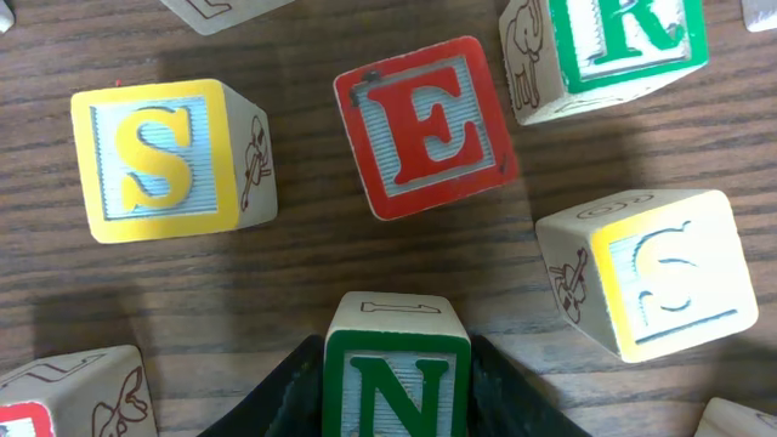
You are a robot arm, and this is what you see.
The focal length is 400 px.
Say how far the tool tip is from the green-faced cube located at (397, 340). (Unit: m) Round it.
0.02
